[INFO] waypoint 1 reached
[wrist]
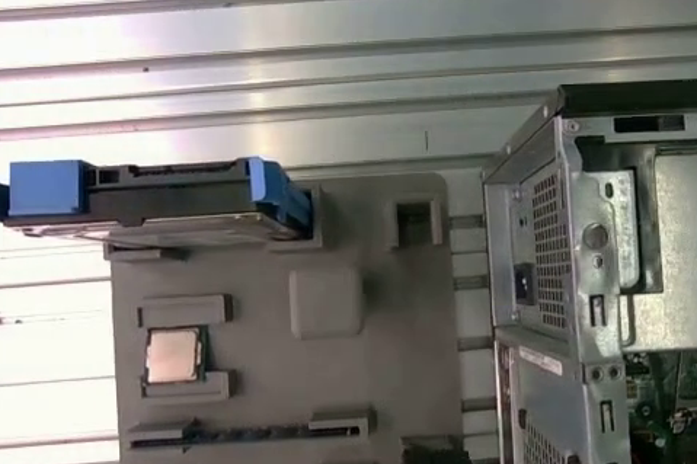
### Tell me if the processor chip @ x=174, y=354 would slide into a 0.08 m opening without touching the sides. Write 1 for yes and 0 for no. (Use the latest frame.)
1

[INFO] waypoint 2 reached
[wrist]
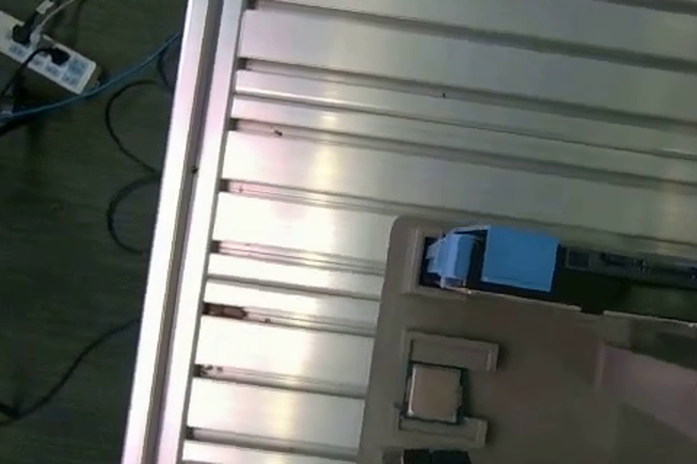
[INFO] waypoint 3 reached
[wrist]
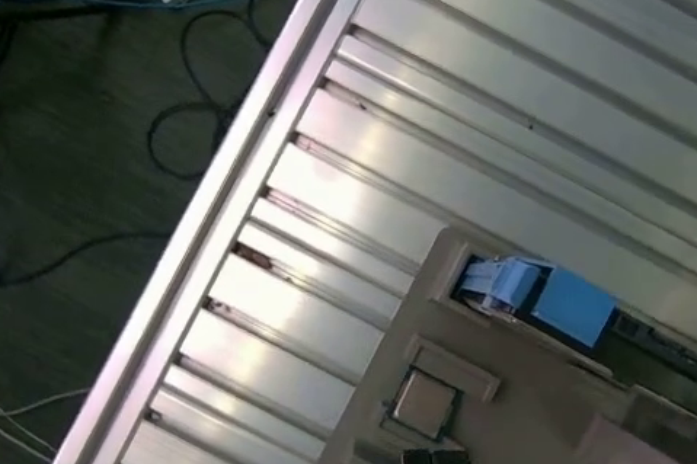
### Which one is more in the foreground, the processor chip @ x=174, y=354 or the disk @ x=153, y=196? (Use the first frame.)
the disk

